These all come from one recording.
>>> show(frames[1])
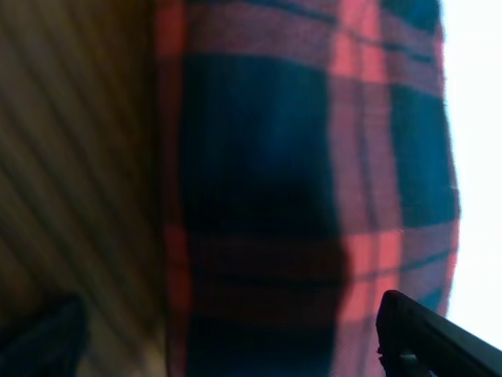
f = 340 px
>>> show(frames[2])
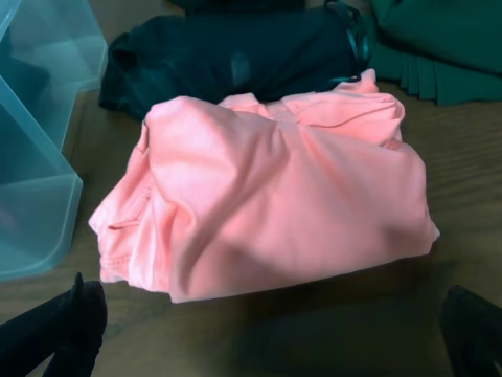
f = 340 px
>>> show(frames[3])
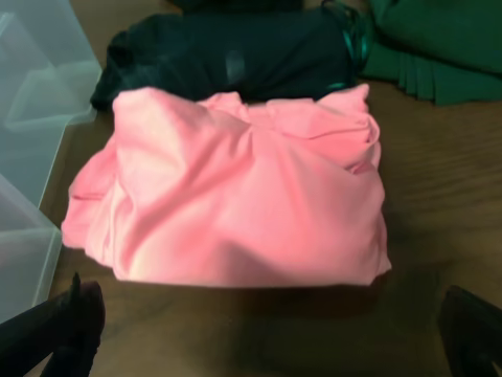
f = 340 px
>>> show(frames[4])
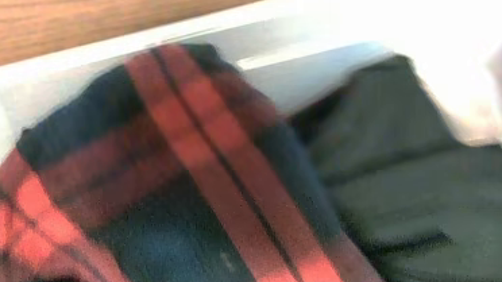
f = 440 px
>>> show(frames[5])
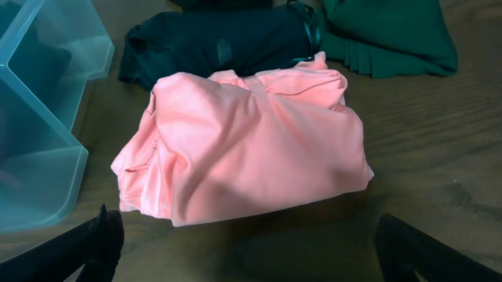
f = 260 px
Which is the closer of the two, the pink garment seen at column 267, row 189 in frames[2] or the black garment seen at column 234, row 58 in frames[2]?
pink garment
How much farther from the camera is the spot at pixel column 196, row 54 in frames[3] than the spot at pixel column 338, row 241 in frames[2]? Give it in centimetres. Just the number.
9.9
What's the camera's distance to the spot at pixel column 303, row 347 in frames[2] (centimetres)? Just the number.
17.3
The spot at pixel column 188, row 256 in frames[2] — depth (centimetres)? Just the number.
13.9
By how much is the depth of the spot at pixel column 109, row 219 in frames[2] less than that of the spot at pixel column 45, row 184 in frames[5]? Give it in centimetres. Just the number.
4.5
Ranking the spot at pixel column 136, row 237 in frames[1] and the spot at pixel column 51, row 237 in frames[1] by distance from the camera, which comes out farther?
spot at pixel column 136, row 237 in frames[1]
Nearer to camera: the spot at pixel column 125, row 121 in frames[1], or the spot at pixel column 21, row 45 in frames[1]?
spot at pixel column 21, row 45 in frames[1]
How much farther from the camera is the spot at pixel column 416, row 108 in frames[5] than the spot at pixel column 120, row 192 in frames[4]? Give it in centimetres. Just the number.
5.0
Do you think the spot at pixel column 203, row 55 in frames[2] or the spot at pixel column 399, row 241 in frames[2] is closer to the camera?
spot at pixel column 399, row 241 in frames[2]
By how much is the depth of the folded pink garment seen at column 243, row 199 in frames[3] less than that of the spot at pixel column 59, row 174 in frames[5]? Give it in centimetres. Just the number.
8.6
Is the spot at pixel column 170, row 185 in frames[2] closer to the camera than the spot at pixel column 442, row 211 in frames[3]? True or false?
True
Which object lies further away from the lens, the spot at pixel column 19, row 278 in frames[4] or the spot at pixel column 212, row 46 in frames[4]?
spot at pixel column 212, row 46 in frames[4]
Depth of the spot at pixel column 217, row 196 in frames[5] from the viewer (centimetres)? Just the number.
14.2
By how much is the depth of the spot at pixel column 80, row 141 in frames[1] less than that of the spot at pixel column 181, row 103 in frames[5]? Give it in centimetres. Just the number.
4.4
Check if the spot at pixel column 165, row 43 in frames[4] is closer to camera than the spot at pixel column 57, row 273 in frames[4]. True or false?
False
